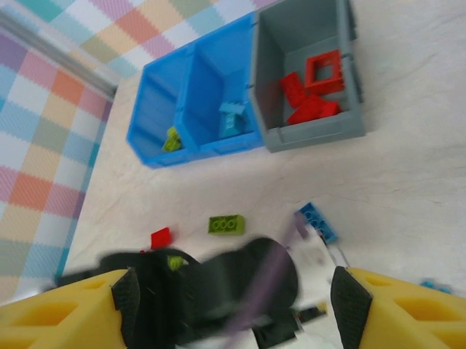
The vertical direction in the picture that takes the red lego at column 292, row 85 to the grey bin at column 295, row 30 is up.
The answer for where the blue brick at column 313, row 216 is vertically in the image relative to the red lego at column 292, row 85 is down.
